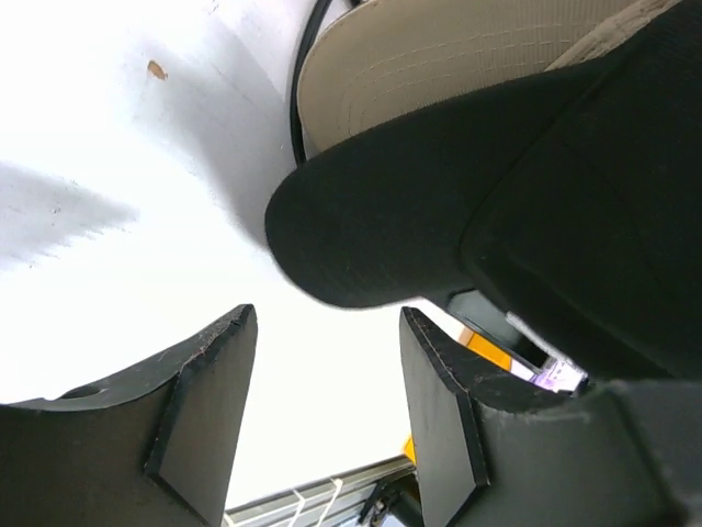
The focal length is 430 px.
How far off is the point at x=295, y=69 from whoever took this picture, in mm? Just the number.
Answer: 180
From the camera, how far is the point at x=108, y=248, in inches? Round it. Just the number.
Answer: 6
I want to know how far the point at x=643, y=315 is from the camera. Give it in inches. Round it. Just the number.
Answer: 5
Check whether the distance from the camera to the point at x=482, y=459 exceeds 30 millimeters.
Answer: yes
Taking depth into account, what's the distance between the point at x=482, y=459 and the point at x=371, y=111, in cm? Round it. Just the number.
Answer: 13
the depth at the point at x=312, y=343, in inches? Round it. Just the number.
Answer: 11
